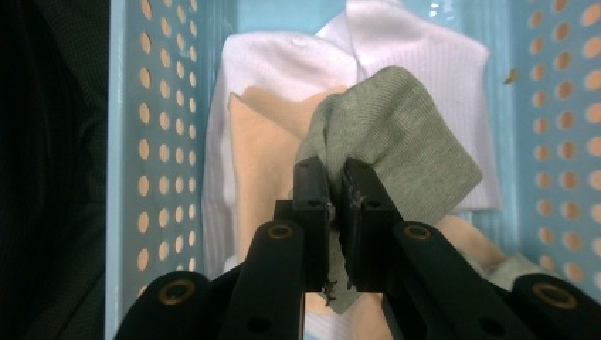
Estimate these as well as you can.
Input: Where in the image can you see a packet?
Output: I don't see any packet in this image.
Input: Point to the blue basket.
Output: [128, 176]
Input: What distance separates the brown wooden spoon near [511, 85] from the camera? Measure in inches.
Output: This image doesn't seem to have a brown wooden spoon in it.
